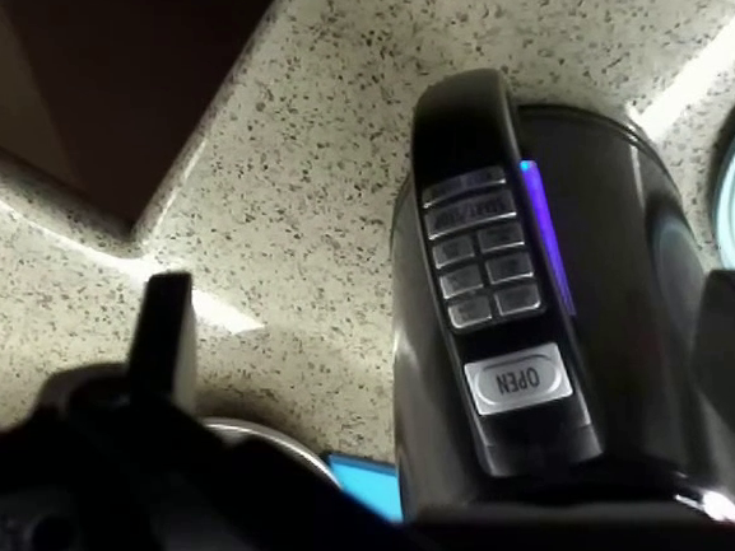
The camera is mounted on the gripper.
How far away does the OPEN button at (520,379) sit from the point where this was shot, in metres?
About 0.297 m from the camera.
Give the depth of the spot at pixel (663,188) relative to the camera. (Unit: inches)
About 18.3 in from the camera.
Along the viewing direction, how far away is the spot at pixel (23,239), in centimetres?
Approximately 55.4 cm.
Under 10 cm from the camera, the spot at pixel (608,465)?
no
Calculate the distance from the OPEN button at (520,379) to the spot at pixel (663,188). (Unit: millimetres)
About 206 mm, straight-line.
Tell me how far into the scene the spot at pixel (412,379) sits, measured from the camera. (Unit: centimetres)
Around 38.9 cm.
